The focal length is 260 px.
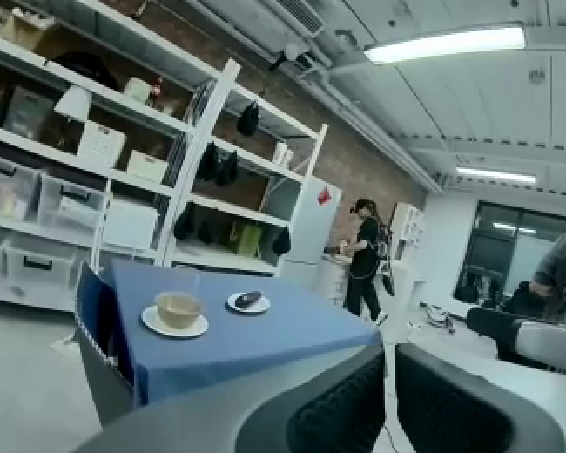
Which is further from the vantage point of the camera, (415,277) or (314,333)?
(415,277)

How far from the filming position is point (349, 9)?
68.19 inches

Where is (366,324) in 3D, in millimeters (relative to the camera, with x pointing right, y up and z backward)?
(297, -381, -937)

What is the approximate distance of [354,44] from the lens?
1693mm

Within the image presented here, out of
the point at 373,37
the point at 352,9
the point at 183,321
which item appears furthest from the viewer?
the point at 373,37

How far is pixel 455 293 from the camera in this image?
426.9 cm

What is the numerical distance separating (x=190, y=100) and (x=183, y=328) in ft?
7.07

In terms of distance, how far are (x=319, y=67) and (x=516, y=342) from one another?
279.2cm

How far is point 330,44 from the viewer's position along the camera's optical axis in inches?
93.21

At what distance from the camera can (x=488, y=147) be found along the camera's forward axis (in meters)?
2.66

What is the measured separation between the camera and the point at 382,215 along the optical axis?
13.798ft

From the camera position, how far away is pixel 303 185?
2350 mm

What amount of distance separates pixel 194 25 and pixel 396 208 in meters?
3.96

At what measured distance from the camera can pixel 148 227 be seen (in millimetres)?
1680

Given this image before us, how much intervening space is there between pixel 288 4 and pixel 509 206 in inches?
195.30

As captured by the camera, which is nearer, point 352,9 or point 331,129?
point 352,9

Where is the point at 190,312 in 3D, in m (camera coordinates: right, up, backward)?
(-0.213, -0.190, -0.609)

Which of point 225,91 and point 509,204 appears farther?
point 509,204

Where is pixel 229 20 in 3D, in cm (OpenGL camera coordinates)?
(-61.4, 180.3, -210.1)

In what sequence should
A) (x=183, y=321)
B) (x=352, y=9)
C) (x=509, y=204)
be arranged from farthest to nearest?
1. (x=509, y=204)
2. (x=352, y=9)
3. (x=183, y=321)

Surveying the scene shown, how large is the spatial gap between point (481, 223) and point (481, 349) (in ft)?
8.46

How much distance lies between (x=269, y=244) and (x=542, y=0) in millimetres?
2835

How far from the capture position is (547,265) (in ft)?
2.46
